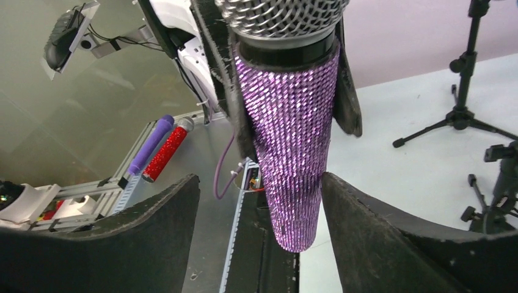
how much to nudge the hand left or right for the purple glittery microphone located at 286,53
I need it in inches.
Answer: Right: 0.4 inches.
